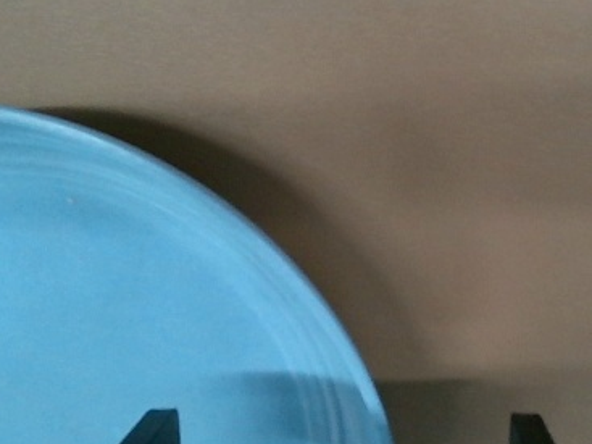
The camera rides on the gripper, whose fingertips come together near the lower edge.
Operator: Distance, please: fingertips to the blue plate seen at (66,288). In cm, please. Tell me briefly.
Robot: I estimate 8.4 cm.
